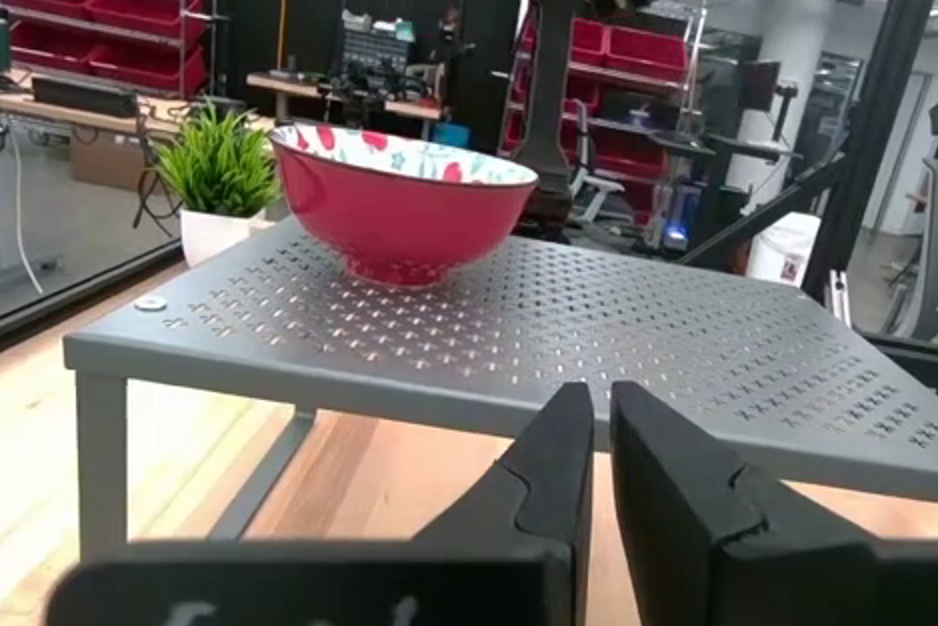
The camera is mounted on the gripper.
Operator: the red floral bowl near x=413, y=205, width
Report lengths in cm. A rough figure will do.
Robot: 9 centimetres
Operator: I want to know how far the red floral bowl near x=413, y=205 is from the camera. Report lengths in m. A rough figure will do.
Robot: 0.24 metres
